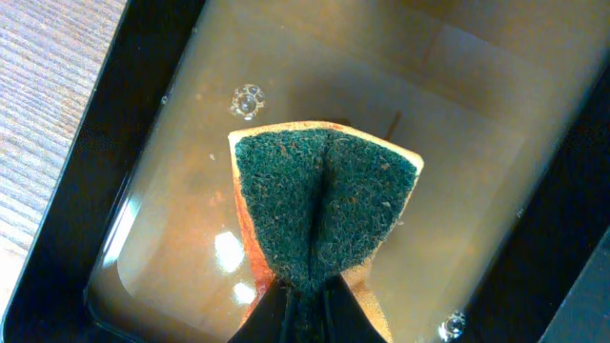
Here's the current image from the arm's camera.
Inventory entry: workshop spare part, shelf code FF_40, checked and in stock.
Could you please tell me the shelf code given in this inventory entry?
FF_40
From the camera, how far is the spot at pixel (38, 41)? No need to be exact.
Roughly 0.15 metres.
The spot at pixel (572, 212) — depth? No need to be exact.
Roughly 0.12 metres.
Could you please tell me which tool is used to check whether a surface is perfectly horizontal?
A spirit level
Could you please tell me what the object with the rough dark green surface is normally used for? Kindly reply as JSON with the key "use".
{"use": "scrubbing and cleaning surfaces or dishes"}
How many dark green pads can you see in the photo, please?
Just one
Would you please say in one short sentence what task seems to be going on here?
A gripper seems to be handling a sponge in a dark-rimmed tray.
